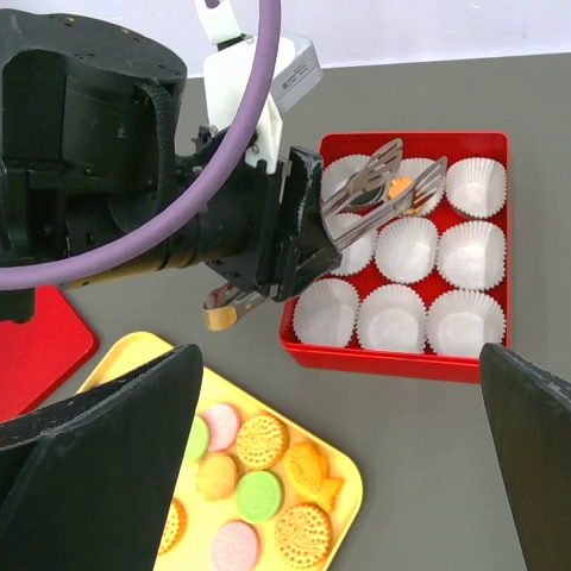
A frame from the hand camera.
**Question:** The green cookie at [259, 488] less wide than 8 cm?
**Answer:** Yes.

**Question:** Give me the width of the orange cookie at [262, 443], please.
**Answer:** I'd say 4.9 cm.

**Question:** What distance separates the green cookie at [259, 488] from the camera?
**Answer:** Looks like 40.9 cm.

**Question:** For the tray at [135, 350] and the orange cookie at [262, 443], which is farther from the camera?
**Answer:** The tray is the farther one.

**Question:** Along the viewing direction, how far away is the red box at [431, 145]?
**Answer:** Close to 51.4 cm.

